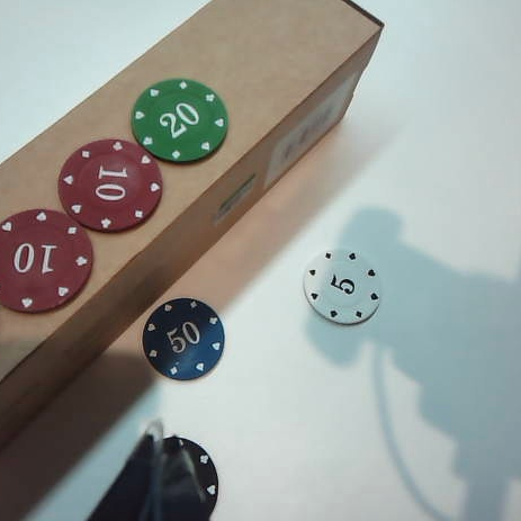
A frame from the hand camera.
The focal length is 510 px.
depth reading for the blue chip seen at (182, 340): 0.240 m
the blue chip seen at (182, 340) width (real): 0.038 m
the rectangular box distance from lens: 0.221 m
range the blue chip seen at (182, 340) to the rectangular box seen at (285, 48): 0.138 m
